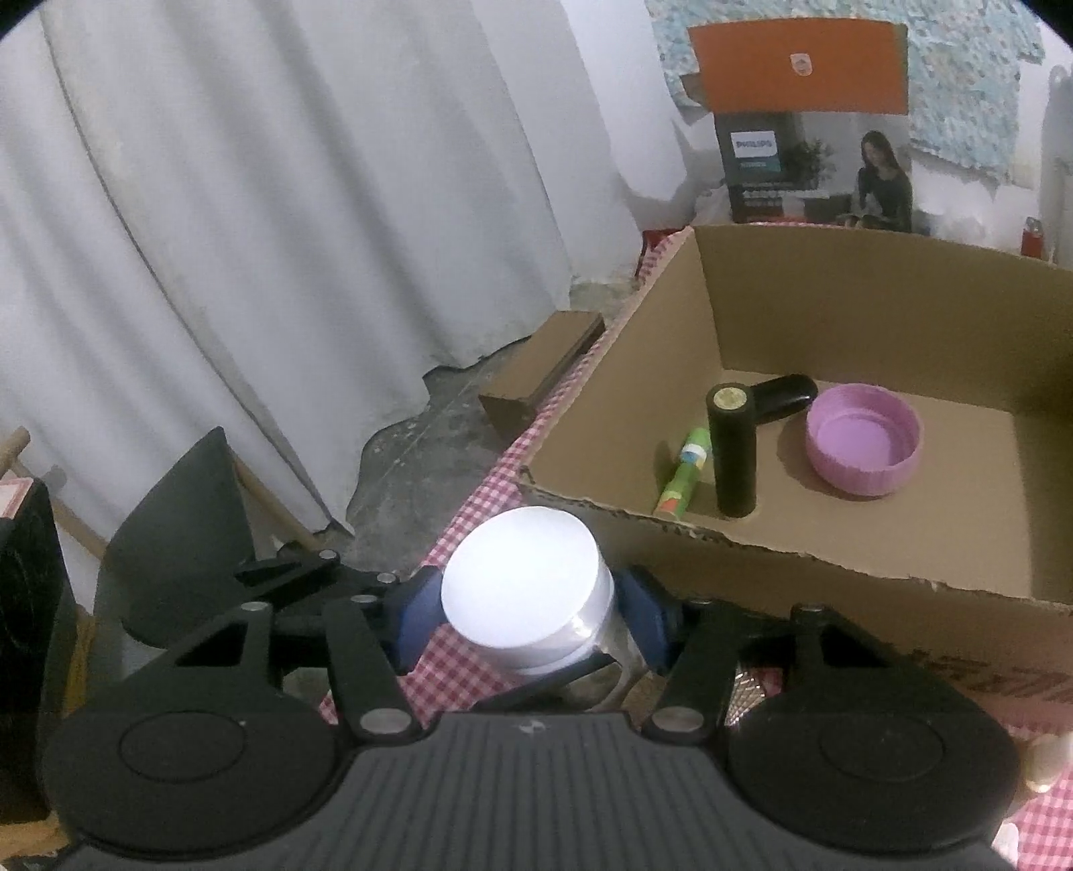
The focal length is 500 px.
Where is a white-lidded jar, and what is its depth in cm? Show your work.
Position in the image: (527, 591)
Edges: (455, 627), (601, 558)
Size in pixels = √((601 − 455)² + (627 − 558)²) = 161 px
Physical size ≈ 4.0 cm
Depth = focal length × physical size ÷ size in pixels = 500 × 4.0 ÷ 161 = 12.4 cm
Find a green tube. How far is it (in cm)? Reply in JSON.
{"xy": [676, 497], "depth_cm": 26.0}
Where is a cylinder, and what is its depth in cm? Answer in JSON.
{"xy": [731, 407], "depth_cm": 20.6}
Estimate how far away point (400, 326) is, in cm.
117.0
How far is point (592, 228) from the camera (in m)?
1.346
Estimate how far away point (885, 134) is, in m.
0.644
